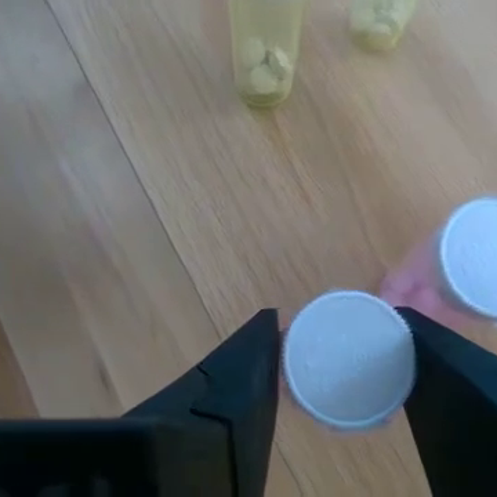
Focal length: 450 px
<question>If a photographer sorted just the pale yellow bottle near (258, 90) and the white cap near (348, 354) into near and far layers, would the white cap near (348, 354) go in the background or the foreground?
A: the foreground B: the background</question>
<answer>A</answer>
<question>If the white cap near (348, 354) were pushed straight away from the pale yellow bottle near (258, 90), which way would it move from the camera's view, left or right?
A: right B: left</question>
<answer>A</answer>
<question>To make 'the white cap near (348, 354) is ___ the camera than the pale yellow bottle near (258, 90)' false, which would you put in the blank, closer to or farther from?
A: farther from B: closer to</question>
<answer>A</answer>
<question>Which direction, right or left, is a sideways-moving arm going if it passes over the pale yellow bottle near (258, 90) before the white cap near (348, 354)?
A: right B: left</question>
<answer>A</answer>
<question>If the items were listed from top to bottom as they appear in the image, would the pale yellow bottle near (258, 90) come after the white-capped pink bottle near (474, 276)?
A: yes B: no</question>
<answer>B</answer>
